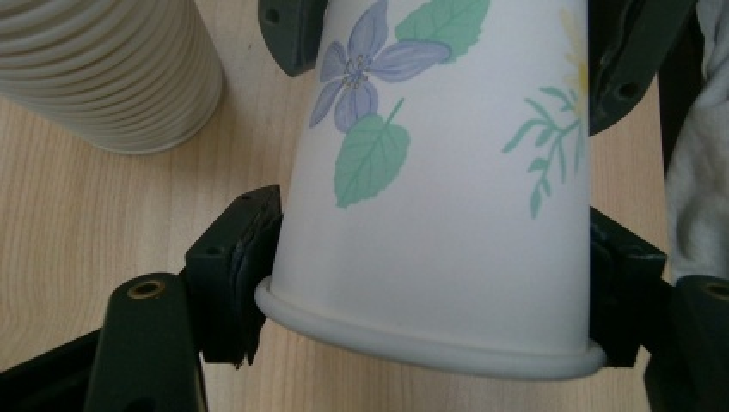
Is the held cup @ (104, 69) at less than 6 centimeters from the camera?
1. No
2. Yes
1

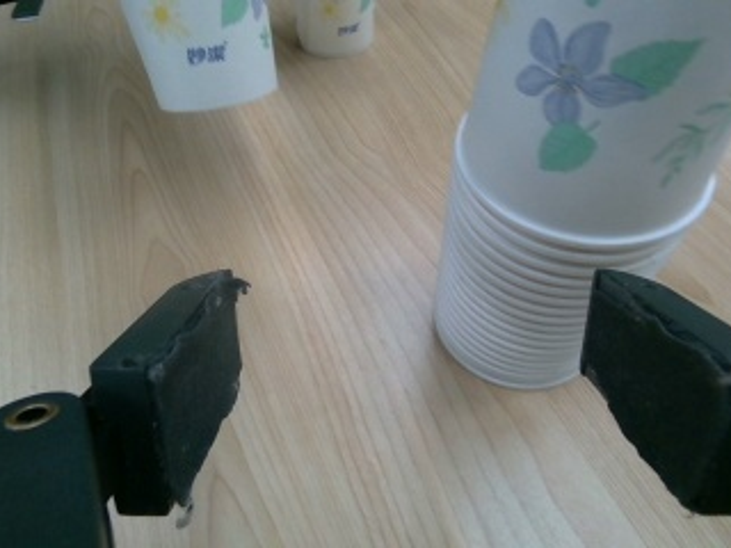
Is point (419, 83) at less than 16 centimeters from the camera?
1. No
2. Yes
1

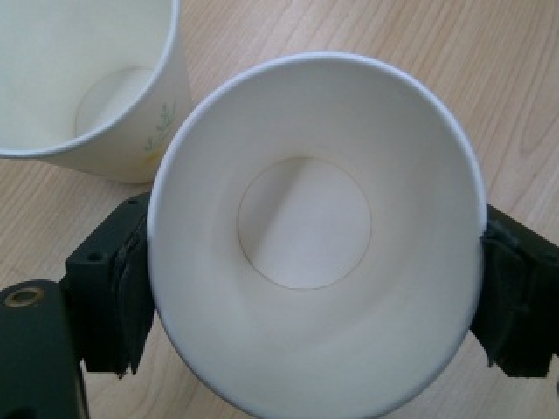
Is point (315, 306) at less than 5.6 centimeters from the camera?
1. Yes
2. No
2

